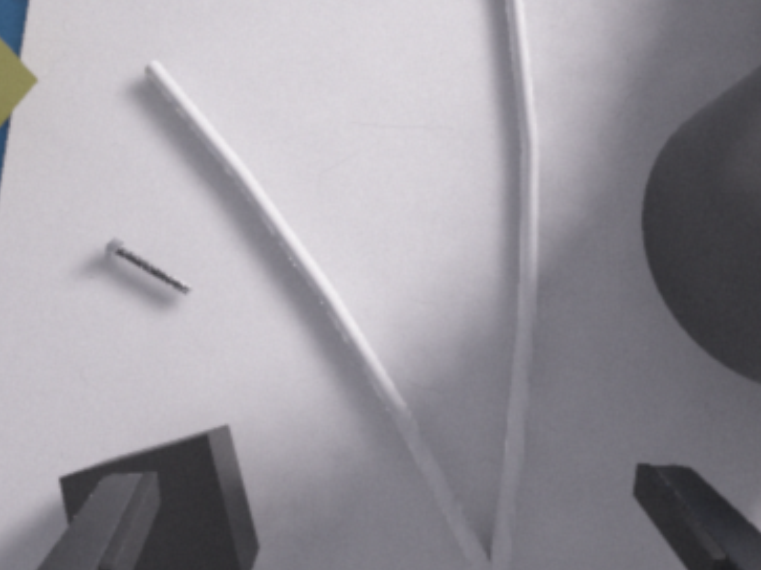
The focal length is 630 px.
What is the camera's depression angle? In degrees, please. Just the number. 80
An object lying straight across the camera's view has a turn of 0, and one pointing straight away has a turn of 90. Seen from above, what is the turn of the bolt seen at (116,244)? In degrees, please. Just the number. 29
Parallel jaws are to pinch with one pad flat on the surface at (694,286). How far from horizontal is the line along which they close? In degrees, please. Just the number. 1
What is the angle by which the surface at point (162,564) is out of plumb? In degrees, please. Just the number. 90
